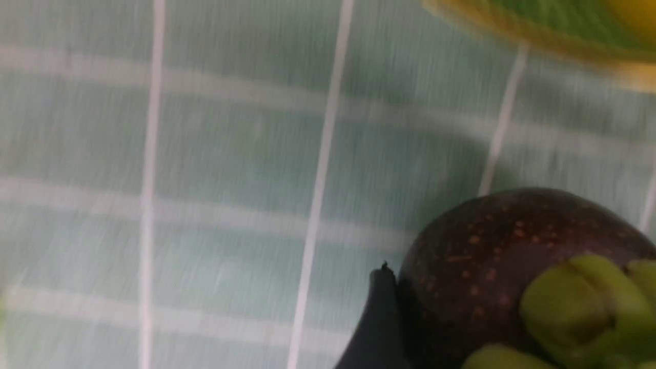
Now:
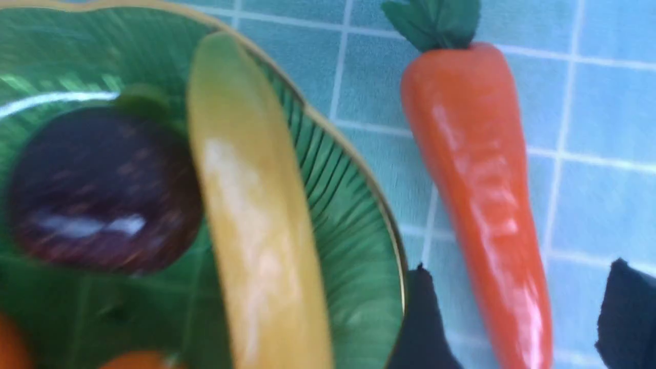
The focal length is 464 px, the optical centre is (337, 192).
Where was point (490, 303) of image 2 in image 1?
out of view
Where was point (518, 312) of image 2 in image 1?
out of view
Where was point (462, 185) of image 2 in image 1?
out of view
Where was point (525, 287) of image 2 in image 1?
out of view
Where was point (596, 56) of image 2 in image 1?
out of view
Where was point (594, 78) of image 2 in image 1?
out of view
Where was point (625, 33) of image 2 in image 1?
out of view
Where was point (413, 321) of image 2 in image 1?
on the gripper
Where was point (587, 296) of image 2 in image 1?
out of view
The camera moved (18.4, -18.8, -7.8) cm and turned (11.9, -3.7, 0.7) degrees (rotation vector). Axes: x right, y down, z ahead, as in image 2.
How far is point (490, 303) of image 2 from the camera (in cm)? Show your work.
Same point in image 1: out of view, so can't triangulate
Depth by eye ~ 16.4 cm
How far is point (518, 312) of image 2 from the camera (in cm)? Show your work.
Same point in image 1: out of view, so can't triangulate
Depth by eye ~ 16.2 cm
